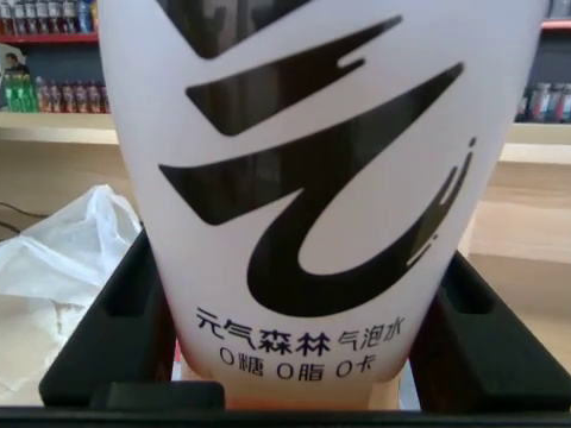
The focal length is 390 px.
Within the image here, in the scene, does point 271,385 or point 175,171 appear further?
point 271,385

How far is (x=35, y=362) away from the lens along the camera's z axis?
0.332 metres

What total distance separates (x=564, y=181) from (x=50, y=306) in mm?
596

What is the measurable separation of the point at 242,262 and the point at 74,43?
93.43 inches

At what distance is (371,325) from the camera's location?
0.232ft

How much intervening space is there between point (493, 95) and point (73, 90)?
7.548ft

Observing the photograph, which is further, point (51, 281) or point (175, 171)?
point (51, 281)

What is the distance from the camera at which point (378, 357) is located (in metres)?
0.078

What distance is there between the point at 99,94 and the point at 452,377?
7.359 feet

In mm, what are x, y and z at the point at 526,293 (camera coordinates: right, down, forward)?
(271, 89, 457)

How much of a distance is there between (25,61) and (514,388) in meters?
2.597

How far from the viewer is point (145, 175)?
6.1 cm

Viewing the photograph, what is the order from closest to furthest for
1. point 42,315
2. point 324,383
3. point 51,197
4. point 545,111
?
point 324,383 → point 42,315 → point 51,197 → point 545,111

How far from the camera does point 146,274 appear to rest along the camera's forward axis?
3.52 inches

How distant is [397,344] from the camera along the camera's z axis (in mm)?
80

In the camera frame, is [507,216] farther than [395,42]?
Yes

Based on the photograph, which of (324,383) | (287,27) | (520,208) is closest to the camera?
(287,27)

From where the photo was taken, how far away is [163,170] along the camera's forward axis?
0.057m

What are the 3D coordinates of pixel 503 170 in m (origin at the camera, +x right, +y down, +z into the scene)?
(0.257, -0.051, 0.476)

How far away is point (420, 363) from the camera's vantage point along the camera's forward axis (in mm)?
91

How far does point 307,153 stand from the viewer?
0.052 m

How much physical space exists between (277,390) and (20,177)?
69.8 centimetres

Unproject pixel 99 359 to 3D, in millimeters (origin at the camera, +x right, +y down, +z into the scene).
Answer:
(-33, 26, 66)
